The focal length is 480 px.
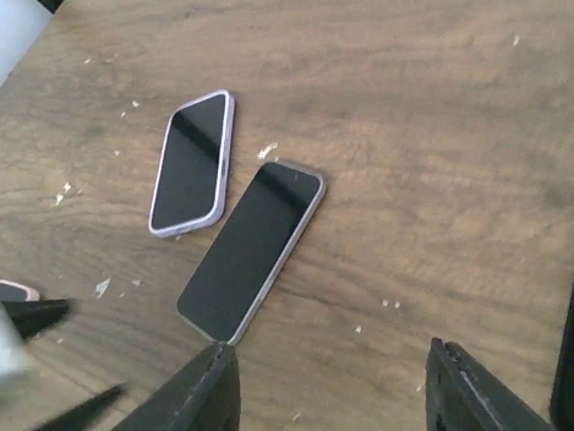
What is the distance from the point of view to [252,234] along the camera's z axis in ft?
1.26

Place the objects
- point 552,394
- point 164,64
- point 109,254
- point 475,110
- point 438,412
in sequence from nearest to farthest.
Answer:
point 438,412 → point 552,394 → point 475,110 → point 109,254 → point 164,64

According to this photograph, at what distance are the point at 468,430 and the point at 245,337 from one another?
293 millimetres

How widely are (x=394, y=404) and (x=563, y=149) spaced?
0.635ft

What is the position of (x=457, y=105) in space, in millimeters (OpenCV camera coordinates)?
(130, -84, 352)

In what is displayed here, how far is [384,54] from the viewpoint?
0.42m

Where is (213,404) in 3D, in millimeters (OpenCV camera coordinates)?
(-12, 32, 82)

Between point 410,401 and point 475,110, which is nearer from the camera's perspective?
point 410,401

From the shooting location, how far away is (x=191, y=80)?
54.8 centimetres

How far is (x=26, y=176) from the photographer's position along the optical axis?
2.062ft

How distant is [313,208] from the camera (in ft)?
1.21

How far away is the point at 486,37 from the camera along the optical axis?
0.37 metres

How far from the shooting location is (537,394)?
0.24 m

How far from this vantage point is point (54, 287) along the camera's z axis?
0.49 metres

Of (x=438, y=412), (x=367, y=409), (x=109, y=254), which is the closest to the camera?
(x=438, y=412)

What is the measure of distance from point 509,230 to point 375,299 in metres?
0.10

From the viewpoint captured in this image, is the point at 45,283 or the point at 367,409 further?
the point at 45,283

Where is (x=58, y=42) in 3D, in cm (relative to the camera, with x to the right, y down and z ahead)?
(-37.2, -28.3, 79.4)

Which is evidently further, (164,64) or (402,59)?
(164,64)

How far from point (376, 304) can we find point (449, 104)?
16.4cm

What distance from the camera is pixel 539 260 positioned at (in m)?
0.27

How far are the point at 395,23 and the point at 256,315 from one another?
28.7 cm

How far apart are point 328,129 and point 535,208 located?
7.22 inches
